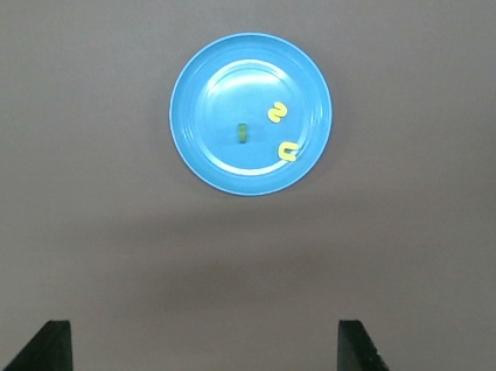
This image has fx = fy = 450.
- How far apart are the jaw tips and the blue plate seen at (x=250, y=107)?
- 16.8 in
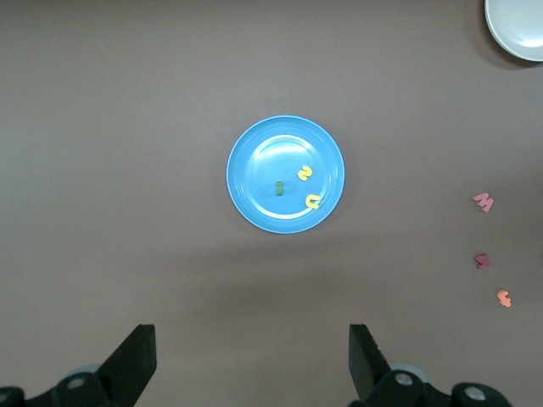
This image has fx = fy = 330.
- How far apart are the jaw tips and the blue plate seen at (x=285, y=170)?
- 16.8 in
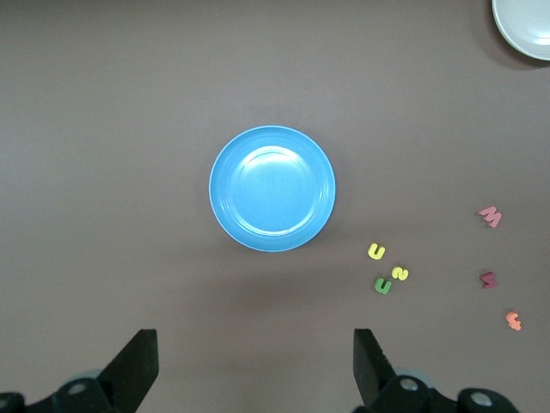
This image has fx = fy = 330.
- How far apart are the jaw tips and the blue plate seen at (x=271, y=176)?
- 15.4 in
